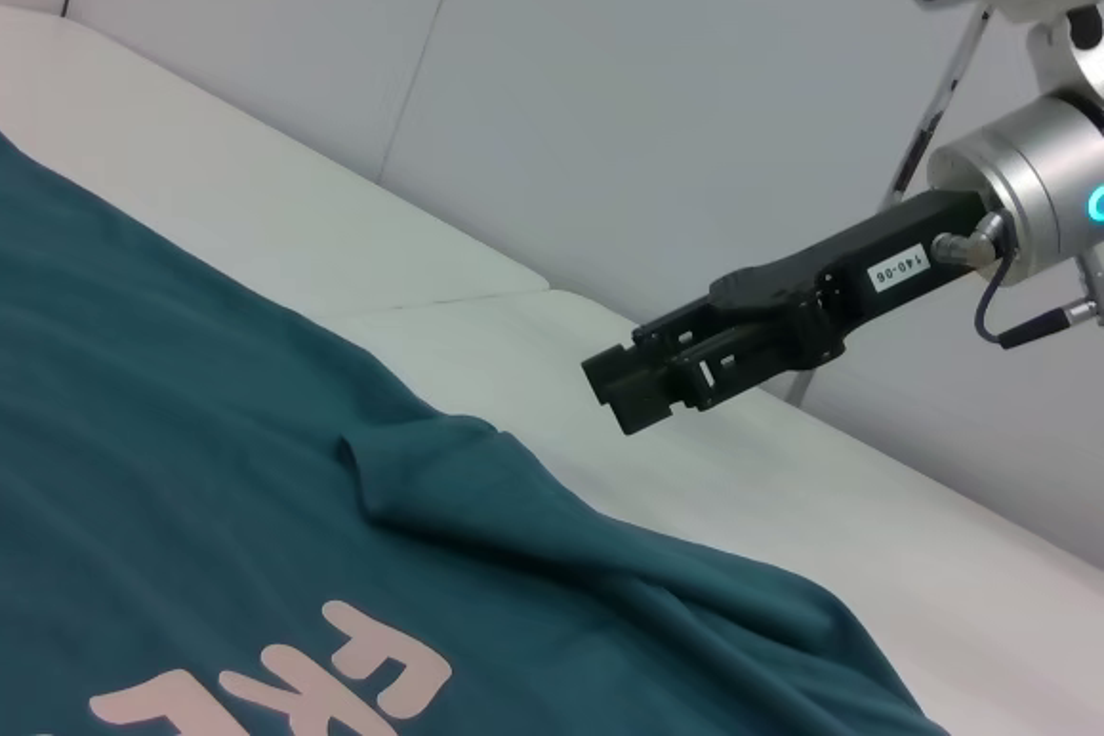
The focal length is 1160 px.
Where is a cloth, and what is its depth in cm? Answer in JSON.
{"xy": [174, 515], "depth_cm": 38.5}
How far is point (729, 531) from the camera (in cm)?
55.9
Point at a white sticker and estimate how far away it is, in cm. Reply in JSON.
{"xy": [910, 260], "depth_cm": 45.6}
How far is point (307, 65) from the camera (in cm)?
100.6
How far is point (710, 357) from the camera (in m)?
0.466
